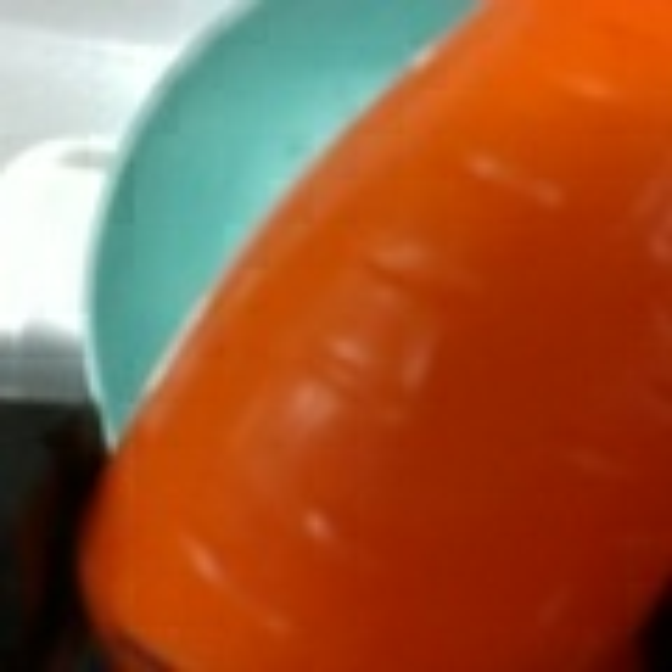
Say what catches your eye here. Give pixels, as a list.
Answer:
- orange carrot (422, 394)

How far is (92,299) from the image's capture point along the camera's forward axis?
0.466ft

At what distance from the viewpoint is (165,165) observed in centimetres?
14.5

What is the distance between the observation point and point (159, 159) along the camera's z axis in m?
0.143

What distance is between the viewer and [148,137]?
0.136 m

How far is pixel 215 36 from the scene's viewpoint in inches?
5.01

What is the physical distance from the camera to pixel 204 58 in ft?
0.430

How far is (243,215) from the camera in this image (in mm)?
159

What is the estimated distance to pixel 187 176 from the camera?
15.1 cm
